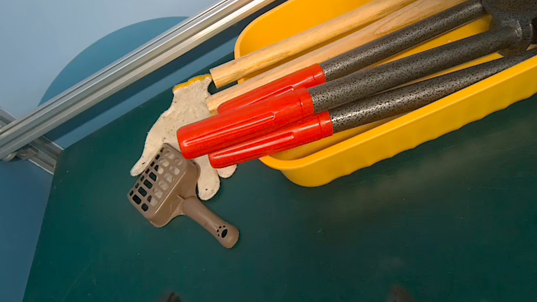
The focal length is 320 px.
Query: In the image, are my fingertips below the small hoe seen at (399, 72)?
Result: Yes.
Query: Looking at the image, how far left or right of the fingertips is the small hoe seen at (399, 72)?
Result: Seen from the wrist camera, the small hoe seen at (399, 72) is offset from the fingertips by 4.1in to the right.
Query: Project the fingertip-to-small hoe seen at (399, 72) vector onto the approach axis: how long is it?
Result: Projected onto the approach axis, the distance from the fingertips to the small hoe seen at (399, 72) comes to 8.0in.
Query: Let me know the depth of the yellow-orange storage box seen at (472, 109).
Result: From the lens, the yellow-orange storage box seen at (472, 109) is about 10.8in away.
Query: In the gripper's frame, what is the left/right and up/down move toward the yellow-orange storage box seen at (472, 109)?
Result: The sideways and vertical offset from the gripper's axis to the yellow-orange storage box seen at (472, 109) is 6.5in to the right and 1.3in down.
